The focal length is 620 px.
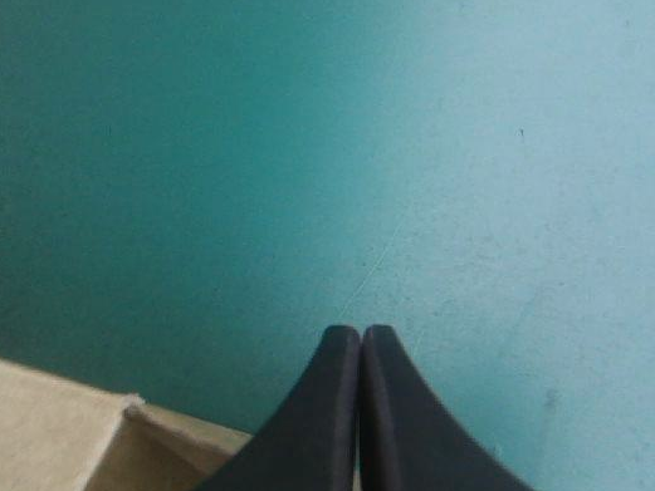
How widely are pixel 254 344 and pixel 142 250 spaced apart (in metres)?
0.09

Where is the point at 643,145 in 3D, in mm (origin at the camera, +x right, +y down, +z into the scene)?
(173, -55, 334)

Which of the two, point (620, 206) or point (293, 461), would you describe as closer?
point (293, 461)

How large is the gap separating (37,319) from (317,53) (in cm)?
24.0

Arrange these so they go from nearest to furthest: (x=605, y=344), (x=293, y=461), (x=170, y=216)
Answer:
(x=293, y=461), (x=605, y=344), (x=170, y=216)

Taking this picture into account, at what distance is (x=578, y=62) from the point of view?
352mm

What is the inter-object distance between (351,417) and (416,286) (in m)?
0.26

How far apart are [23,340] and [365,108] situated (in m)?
0.25

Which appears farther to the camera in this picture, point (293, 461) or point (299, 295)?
point (299, 295)

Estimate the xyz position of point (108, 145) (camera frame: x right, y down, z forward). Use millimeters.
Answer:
(-143, -66, 412)

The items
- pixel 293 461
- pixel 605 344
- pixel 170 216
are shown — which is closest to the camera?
pixel 293 461

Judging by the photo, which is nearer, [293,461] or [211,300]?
[293,461]

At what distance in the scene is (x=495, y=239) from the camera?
341mm

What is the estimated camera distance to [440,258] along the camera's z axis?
0.35 meters

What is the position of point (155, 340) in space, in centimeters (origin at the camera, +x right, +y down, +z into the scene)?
(-10.1, 5.6, 37.4)

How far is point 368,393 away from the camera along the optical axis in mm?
96

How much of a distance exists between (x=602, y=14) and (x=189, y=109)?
0.26 metres

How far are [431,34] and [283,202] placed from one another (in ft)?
0.46

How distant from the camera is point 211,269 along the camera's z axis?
37.6 cm

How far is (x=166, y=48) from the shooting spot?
1.374ft

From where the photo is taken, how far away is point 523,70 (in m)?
0.36

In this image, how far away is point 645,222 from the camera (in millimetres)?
326

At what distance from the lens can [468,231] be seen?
0.35 metres
